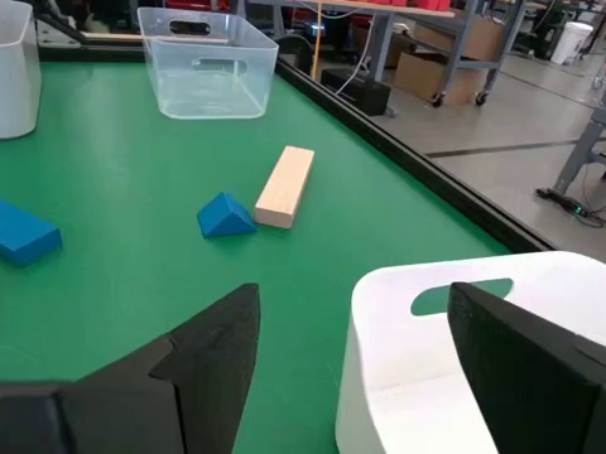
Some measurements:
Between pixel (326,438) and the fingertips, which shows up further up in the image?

The fingertips are further up in the image.

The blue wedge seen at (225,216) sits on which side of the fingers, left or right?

Left, I think.

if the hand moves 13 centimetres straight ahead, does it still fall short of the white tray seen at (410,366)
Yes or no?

No.

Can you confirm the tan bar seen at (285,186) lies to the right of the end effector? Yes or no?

No.

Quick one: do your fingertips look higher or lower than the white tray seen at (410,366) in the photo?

The fingertips are higher in the photo.

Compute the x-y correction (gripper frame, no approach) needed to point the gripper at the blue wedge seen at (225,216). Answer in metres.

Move 0.073 metres to the left and 0.037 metres down.

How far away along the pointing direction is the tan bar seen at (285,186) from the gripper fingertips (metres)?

Still 0.235 metres.

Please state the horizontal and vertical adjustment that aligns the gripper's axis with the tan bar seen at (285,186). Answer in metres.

Aligning the claw with the tan bar seen at (285,186) in the gripper frame takes 0.034 metres to the left and 0.029 metres down.

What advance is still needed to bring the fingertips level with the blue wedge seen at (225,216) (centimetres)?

17.7 centimetres ahead.

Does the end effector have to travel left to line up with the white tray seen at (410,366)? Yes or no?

No.

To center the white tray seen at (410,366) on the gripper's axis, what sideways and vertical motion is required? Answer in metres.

In gripper coordinates, pointing the fingers straight at the white tray seen at (410,366) calls for a shift of 0.040 metres to the right and 0.085 metres down.

